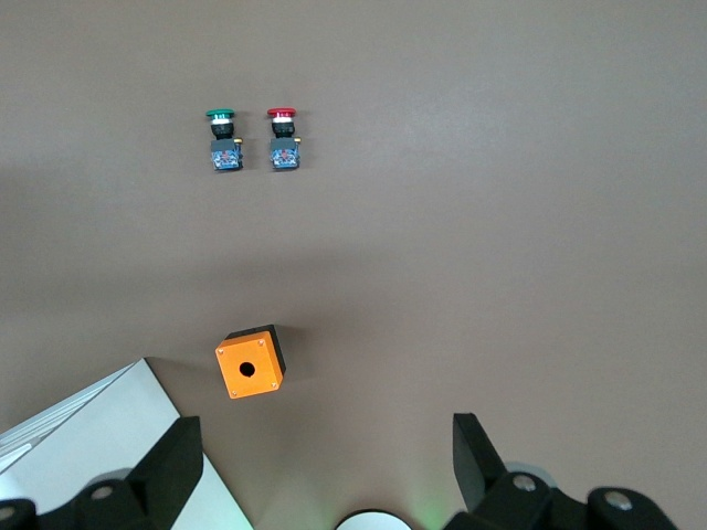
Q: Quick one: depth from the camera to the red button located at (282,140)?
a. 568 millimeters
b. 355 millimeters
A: a
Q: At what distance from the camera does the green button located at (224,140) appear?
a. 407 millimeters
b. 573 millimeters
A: b
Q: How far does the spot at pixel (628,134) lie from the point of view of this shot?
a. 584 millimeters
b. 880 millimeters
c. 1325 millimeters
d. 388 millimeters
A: a
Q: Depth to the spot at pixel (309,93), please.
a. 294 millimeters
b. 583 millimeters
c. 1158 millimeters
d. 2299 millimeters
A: b
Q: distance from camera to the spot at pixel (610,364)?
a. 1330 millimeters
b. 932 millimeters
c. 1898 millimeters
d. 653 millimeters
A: d
